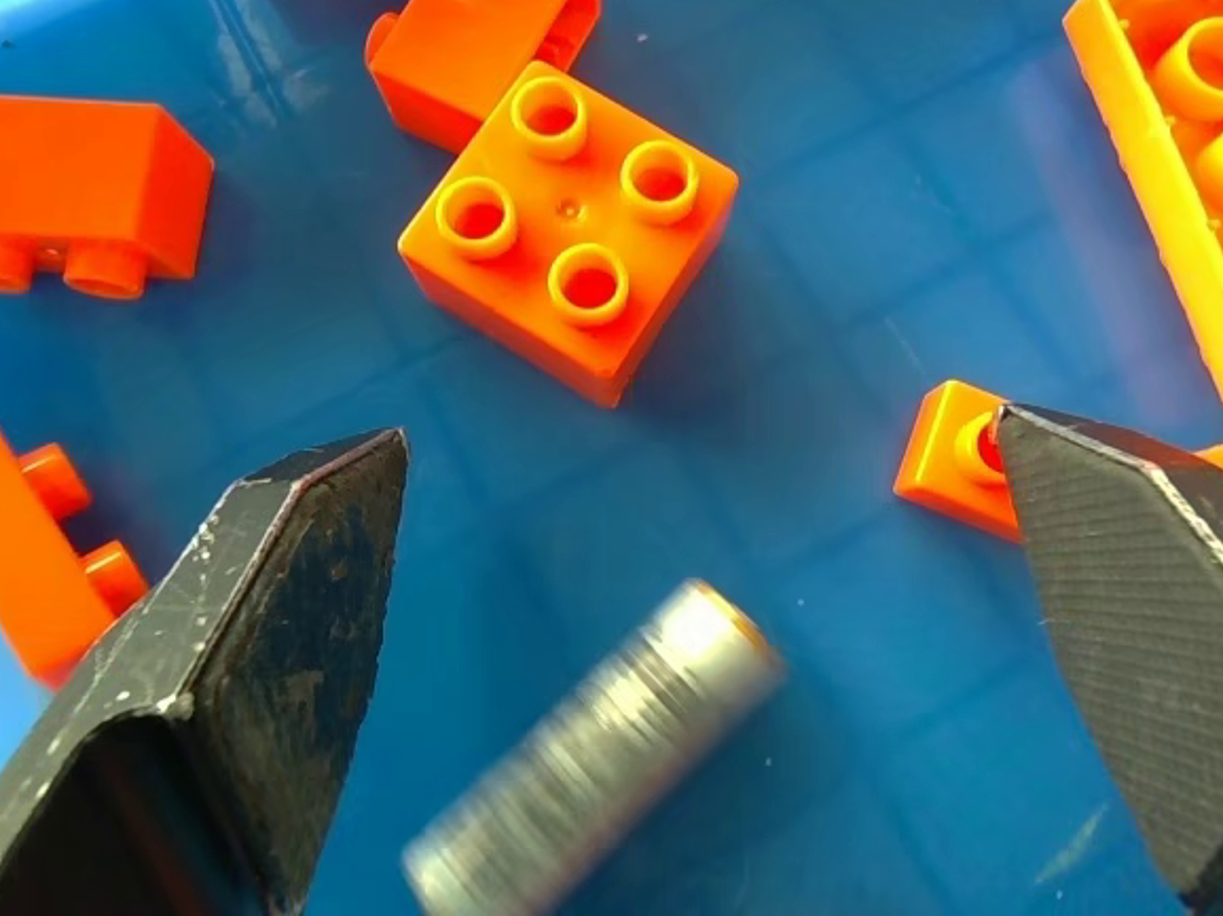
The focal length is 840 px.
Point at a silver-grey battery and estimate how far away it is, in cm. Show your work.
Position in the image: (597, 756)
Edges: (543, 719), (638, 819)
Span in pixels = √((638 - 543)² + (819 - 719)²) = 138 px
True span ≈ 1.6 cm
Distance from the camera = focal length × true span / span in pixels = 840 × 1.6 / 138 = 9.7 cm
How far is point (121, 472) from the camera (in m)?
0.112
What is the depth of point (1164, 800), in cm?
7.1
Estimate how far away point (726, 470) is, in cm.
11.5
